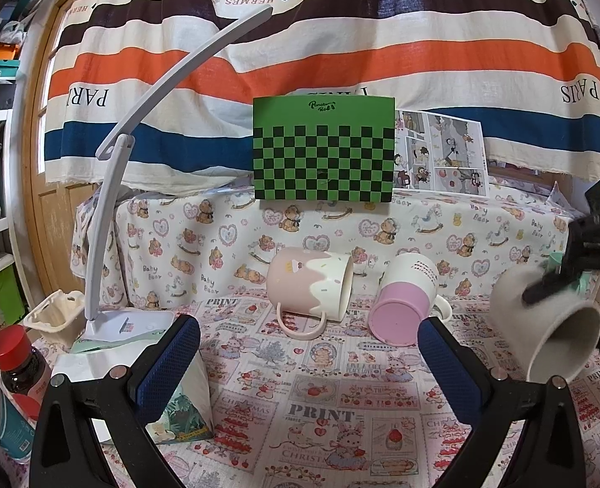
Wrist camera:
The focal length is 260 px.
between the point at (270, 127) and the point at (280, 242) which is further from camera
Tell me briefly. Farther: the point at (280, 242)
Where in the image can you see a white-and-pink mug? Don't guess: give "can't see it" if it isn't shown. (404, 298)
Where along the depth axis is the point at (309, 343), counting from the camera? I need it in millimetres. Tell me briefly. Approximately 268 millimetres.
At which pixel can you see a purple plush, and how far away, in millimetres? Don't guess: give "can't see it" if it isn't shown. can't see it
